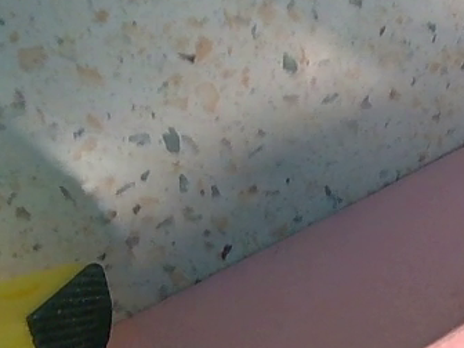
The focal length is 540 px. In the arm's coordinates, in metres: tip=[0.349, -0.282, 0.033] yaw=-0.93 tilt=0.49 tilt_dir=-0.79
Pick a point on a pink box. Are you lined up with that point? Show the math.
Pink box: at (343, 326)
Going straight down, the gripper lands at: (250, 220)
Gap right in the picture: about 0.006 m
Gap up in the picture: about -0.006 m
Picture right, in the arm's axes = (cos(yaw), sin(yaw)) = (cos(-0.93), sin(-0.93)) = (0.598, -0.802)
Picture up, in the arm's axes = (-sin(yaw), cos(yaw)) = (0.802, 0.598)
Move = gap right * picture right + gap up * picture up = 0.006 * (0.598, -0.802) + (-0.006) * (0.802, 0.598) = (-0.001, -0.008) m
New position = tip + move = (0.349, -0.282) + (-0.001, -0.008) = (0.348, -0.290) m
Distance to move = sqrt((-0.001)^2 + (-0.008)^2) = 0.008 m
Lined up (within 0.02 m)? 0.008 < 0.02, so yes
